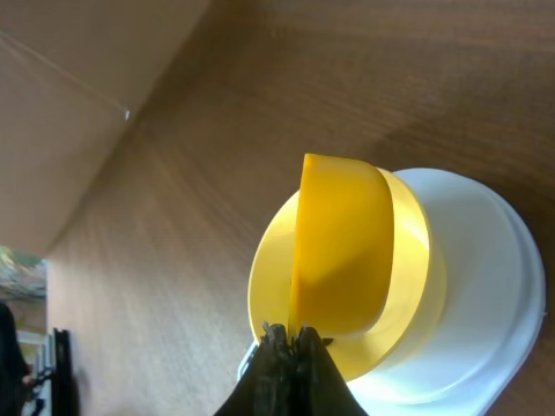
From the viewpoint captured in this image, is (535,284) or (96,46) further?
(96,46)

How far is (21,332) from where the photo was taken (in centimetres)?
219.4

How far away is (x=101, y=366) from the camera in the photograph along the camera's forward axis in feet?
1.648

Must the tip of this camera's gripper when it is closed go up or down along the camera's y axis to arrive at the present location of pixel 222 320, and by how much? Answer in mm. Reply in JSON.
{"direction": "down", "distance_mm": 76}

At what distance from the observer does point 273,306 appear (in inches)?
9.25

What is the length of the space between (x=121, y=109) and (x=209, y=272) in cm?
59.1

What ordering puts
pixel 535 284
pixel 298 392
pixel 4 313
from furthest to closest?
1. pixel 4 313
2. pixel 535 284
3. pixel 298 392

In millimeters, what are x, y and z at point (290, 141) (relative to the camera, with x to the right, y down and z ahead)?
(15, -74, 420)

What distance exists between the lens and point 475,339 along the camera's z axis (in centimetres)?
17.7

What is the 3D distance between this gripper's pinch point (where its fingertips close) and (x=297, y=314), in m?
0.011

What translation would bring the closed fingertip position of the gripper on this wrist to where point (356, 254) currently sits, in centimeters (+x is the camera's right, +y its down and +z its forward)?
(1.8, -2.1, 1.2)

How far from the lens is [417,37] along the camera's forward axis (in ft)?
1.139

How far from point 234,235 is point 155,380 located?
0.176 metres

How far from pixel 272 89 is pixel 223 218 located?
0.606ft

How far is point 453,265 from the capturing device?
0.640 feet

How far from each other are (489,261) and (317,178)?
125 mm

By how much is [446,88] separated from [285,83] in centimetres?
23.0

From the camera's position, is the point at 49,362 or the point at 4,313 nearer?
the point at 49,362

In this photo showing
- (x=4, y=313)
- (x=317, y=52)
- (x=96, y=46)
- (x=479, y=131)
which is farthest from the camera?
(x=4, y=313)

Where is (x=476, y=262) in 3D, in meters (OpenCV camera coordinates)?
(0.103, 0.029, 0.189)

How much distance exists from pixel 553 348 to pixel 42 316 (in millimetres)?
2683

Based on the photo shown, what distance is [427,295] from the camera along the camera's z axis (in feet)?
0.539

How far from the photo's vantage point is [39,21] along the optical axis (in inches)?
29.10

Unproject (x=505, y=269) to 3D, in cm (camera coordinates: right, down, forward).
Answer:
(11.4, 3.1, 18.0)

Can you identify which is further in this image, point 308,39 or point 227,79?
point 227,79

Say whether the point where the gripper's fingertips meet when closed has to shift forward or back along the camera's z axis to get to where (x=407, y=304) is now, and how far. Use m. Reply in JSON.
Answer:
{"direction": "forward", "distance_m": 0.066}

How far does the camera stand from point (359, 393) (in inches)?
8.56
